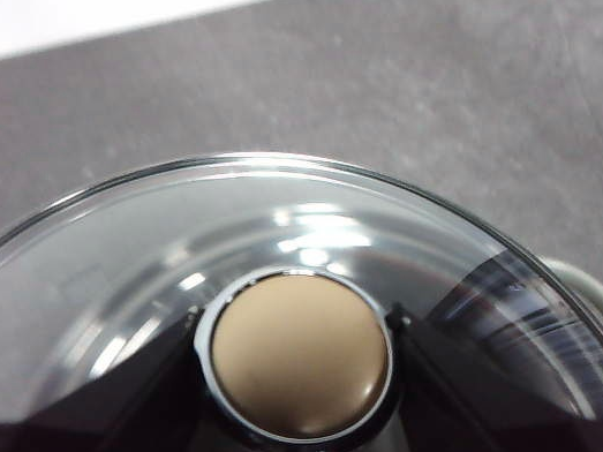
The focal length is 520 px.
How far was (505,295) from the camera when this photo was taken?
0.170m

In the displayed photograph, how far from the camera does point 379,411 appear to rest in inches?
3.79

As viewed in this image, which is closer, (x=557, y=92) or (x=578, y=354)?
(x=578, y=354)

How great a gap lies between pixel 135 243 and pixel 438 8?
0.599 meters

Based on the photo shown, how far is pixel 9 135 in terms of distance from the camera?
49.5 centimetres

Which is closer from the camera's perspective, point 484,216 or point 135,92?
point 484,216

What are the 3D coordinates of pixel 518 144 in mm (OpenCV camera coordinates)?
(205, -77, 499)

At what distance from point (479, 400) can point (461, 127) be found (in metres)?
0.464

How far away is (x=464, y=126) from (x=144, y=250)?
411mm

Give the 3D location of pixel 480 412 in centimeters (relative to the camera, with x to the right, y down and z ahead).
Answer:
(2.7, 2.8, 8.1)

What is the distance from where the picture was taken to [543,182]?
18.40 inches

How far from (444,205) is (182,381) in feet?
0.378

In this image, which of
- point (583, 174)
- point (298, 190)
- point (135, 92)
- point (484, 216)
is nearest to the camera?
point (298, 190)

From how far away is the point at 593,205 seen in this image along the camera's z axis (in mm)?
452

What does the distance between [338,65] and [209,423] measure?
52.1cm

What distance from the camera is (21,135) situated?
49.5cm

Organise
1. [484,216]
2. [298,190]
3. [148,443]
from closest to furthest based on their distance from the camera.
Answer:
1. [148,443]
2. [298,190]
3. [484,216]

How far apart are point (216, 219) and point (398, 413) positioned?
95 millimetres

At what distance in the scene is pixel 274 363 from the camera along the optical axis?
0.099 meters

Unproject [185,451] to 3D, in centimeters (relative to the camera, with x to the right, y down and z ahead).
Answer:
(-2.4, 4.6, 10.8)

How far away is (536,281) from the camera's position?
17.0 centimetres

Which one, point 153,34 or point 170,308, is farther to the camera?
point 153,34

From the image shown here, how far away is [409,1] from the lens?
2.180 feet
